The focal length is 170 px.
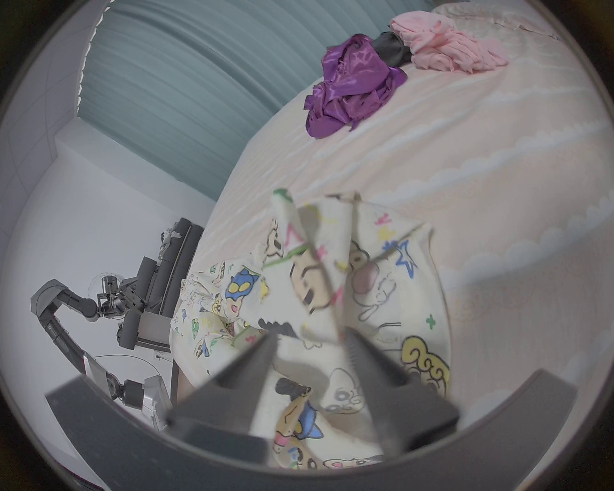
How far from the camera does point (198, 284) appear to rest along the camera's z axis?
1.159 ft

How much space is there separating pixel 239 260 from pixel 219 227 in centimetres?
30.5

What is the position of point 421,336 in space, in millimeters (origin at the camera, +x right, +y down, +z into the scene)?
(63, 50, 73)

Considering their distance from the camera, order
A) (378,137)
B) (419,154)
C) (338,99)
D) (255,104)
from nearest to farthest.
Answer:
(419,154) → (378,137) → (338,99) → (255,104)

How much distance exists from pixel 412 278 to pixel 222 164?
2187 millimetres

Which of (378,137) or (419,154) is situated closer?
(419,154)

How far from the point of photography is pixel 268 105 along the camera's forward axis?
45.03 inches

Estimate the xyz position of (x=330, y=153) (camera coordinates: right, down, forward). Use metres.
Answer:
(0.036, -0.141, 0.233)

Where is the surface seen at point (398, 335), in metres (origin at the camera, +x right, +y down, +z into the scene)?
(0.053, 0.051, 0.081)

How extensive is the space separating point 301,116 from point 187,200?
219.0 cm

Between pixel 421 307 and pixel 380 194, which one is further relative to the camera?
pixel 380 194

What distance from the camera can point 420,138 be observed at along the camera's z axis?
0.130 metres

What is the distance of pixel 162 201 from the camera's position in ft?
5.441

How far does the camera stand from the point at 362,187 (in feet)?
0.524

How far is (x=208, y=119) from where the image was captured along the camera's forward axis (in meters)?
1.228

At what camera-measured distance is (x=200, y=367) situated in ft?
0.718

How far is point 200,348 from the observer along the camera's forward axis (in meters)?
0.229

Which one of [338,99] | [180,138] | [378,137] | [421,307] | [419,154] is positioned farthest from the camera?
[180,138]

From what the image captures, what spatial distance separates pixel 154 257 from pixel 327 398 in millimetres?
2493

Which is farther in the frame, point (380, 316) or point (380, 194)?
point (380, 194)

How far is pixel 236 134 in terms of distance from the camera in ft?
4.595

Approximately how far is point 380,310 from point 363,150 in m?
0.186

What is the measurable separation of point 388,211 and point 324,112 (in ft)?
0.772
